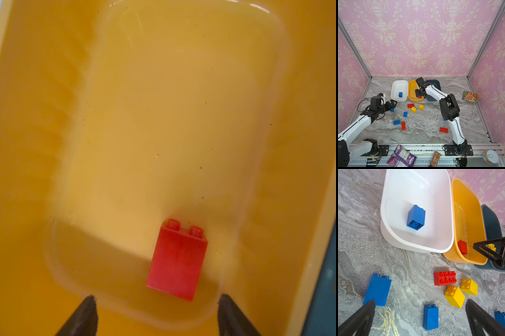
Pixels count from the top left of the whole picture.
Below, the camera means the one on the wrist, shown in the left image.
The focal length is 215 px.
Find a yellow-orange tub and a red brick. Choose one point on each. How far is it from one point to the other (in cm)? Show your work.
Yellow-orange tub: pixel (14, 198), depth ~ 13.2 cm
Red brick: pixel (177, 264), depth ~ 13.7 cm
Gap across the image ~ 10.8 cm
Depth gap = 13.7 - 13.2 = 0.5 cm
Total distance = sqrt(gap across the image**2 + depth gap**2) = sqrt(10.8**2 + 0.5**2) = 10.8 cm
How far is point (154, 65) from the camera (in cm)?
15.5
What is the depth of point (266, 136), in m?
0.142
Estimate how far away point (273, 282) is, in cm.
10.0
